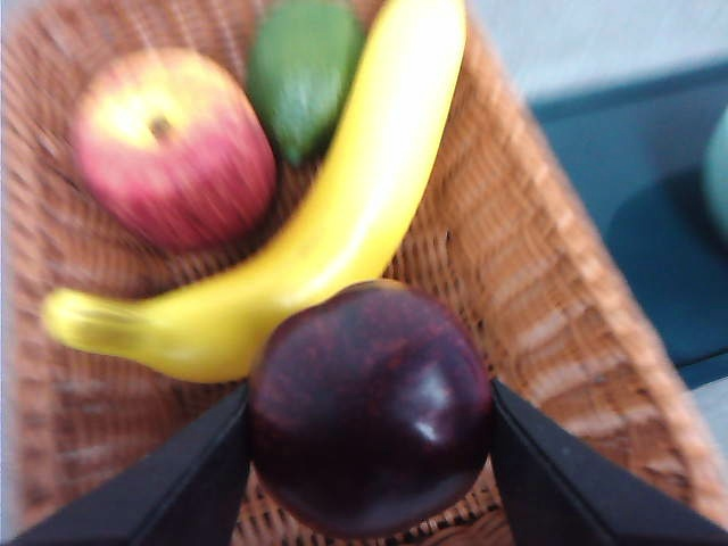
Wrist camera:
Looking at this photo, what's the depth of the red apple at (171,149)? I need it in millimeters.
179 mm
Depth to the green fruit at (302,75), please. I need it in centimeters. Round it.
21 cm
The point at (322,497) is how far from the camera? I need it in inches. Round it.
4 in
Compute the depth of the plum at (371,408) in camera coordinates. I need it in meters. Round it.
0.09 m
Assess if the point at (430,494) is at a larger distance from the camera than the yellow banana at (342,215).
no
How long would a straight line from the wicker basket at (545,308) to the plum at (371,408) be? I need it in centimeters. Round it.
12 cm
